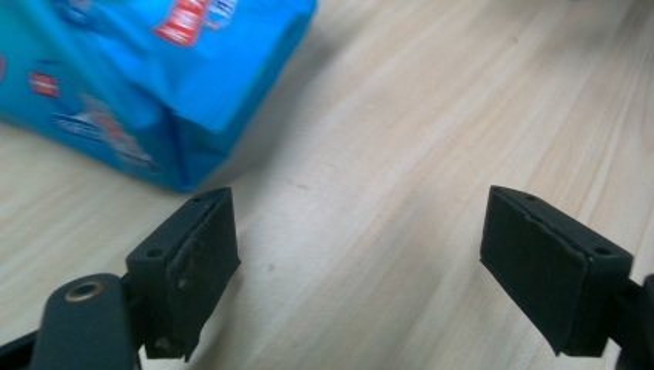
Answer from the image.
> Compute the depth of the spot at [11, 272] in camera coordinates.
[a] 100 mm
[b] 154 mm
a
> How far does the camera sit from the pack at pixel [138, 76]?
[a] 20 mm
[b] 196 mm
[c] 92 mm
[d] 43 mm
c
> Hey, which is nearer the camera, the spot at [407, 259] or the spot at [506, 204]?
[a] the spot at [407, 259]
[b] the spot at [506, 204]
b
> Distance of the spot at [463, 68] from the lens?
[a] 98 mm
[b] 276 mm
[c] 462 mm
[d] 165 mm
d
